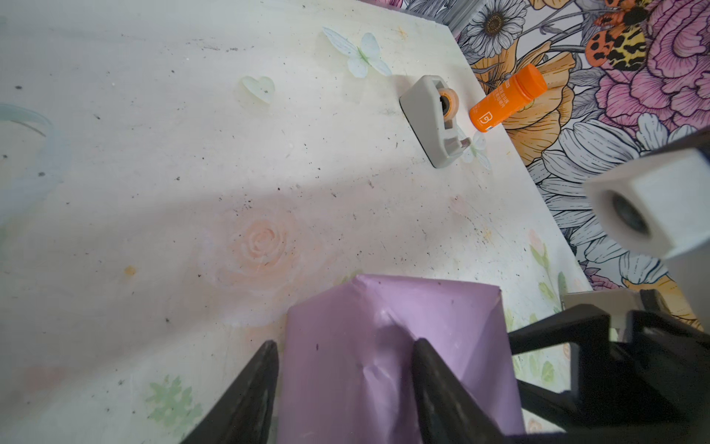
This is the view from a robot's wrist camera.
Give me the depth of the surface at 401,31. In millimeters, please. 463 millimeters.
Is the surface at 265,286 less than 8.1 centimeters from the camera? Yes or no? No.
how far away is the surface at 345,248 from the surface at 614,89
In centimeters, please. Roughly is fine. 59 centimeters.
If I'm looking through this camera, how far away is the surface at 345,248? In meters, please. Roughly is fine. 0.25 meters.
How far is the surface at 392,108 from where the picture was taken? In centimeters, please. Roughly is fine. 37 centimeters.
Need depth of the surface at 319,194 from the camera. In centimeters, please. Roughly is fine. 26 centimeters.
